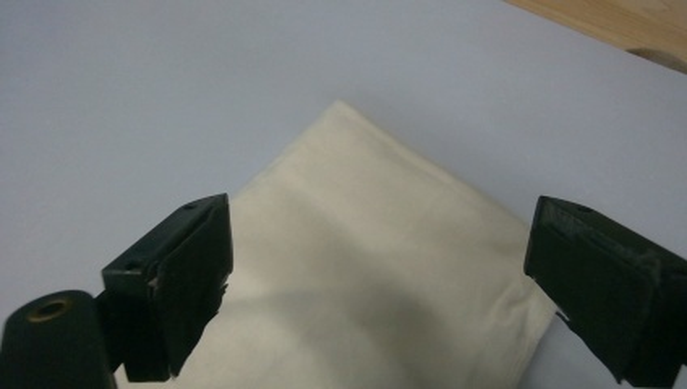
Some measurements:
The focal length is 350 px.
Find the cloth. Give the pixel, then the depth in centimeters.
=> 365,243, 17.1 cm
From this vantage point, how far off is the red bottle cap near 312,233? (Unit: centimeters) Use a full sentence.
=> I can't see the red bottle cap here.
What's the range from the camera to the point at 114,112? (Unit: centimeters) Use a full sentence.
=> Seen from the camera, the point at 114,112 lies at a depth of 23.4 cm.
